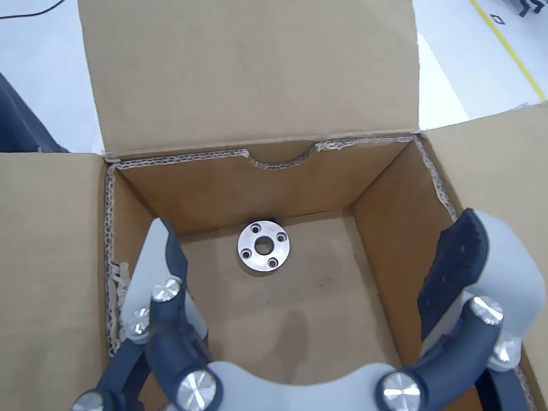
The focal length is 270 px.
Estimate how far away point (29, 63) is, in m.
1.026
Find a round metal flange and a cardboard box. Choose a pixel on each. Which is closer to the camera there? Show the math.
Round metal flange: pixel (263, 246), depth: about 31.3 cm
Cardboard box: pixel (255, 84), depth: about 18.2 cm
Depths: 18.2 < 31.3
Answer: cardboard box
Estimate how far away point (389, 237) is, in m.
0.288
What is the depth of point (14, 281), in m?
0.122
